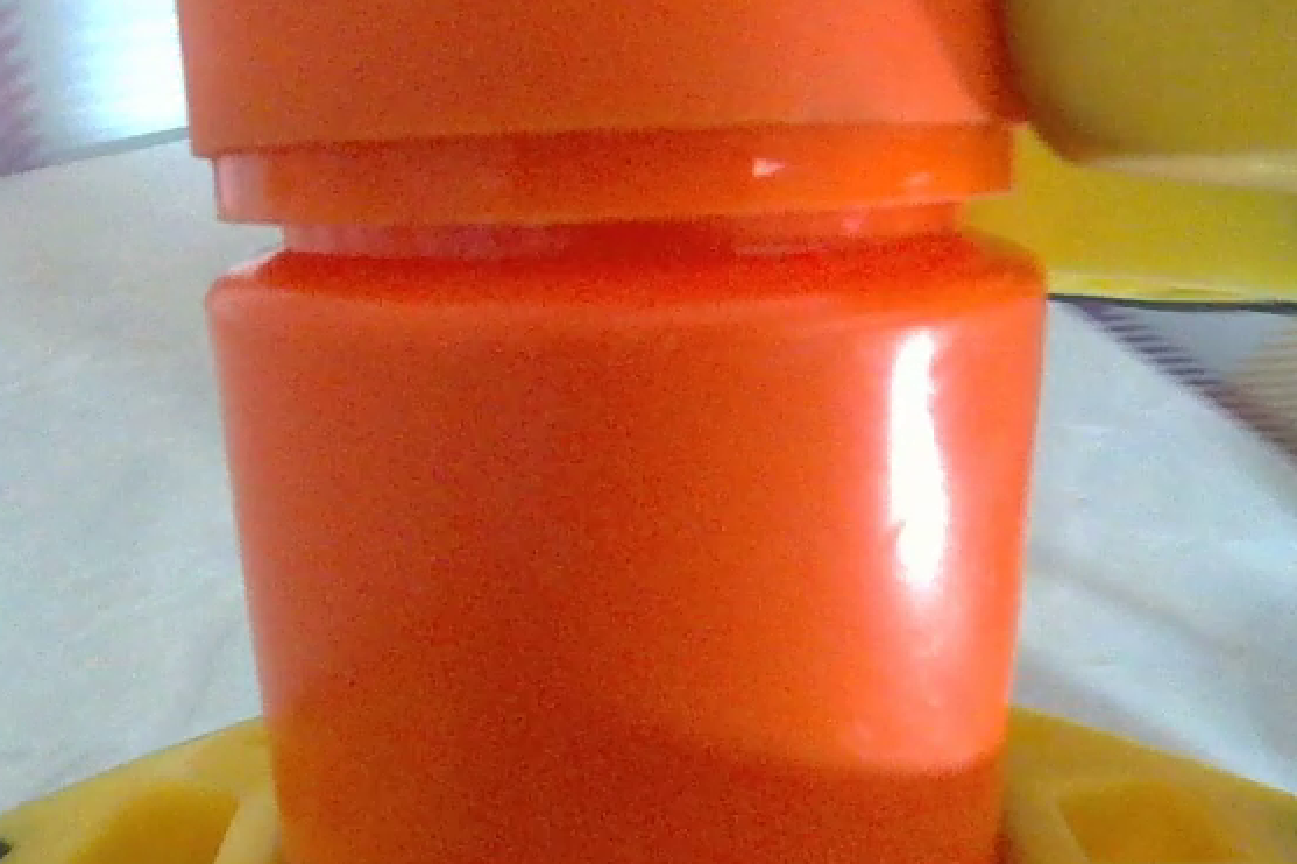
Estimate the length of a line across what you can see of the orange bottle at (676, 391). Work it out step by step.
Real span ≈ 5.1 cm
Edges: (222, 391), (1035, 391)
Span in pixels = 1035 − 222 = 813 px
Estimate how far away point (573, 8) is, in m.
0.044
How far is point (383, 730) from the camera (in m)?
0.055
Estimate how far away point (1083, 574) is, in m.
0.426
